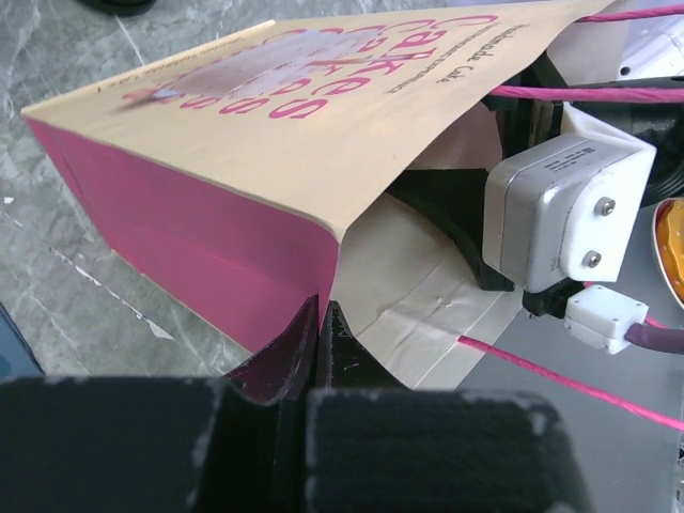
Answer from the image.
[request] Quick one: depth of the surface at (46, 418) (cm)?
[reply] around 3.2 cm
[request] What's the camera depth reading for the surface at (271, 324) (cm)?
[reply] around 17.3 cm
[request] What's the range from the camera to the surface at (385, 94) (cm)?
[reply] around 15.5 cm
